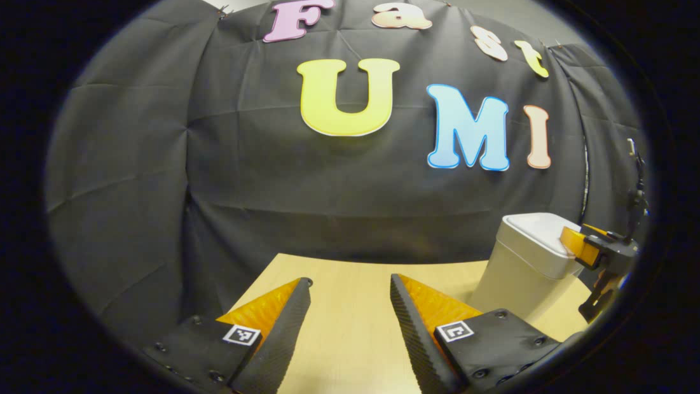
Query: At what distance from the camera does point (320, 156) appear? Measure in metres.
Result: 0.645
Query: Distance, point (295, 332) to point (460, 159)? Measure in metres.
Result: 0.723
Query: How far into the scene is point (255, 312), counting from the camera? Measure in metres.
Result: 0.087
